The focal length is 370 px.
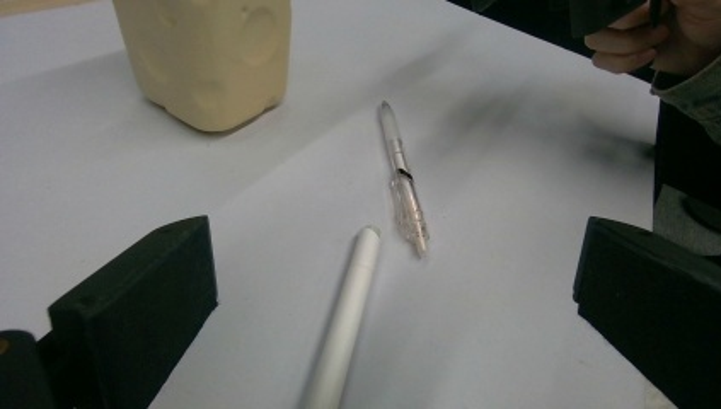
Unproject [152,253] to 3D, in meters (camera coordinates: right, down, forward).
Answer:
(-0.039, 0.009, 0.068)

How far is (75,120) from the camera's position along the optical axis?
0.771 ft

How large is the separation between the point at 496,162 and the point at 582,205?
0.231 feet

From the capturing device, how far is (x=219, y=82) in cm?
21.6

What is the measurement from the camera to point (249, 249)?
0.654 ft

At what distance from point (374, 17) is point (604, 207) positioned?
32.0cm

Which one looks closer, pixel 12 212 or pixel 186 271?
pixel 186 271

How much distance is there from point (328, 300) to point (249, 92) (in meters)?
0.14

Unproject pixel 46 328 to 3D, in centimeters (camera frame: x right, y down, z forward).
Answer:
(-13.2, 5.2, 15.5)

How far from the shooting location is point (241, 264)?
192mm

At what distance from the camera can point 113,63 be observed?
281mm

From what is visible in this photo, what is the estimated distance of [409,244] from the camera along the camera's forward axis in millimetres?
222

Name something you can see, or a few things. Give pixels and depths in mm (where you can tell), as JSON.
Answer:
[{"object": "clear pen", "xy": [403, 179]}, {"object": "cup", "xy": [205, 58], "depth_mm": 203}]

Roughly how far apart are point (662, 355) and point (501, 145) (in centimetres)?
26.9

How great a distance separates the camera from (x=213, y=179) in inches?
8.90

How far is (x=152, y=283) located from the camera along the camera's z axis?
0.210ft

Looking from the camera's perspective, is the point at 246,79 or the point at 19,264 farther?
the point at 246,79

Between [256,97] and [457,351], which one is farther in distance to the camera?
[256,97]
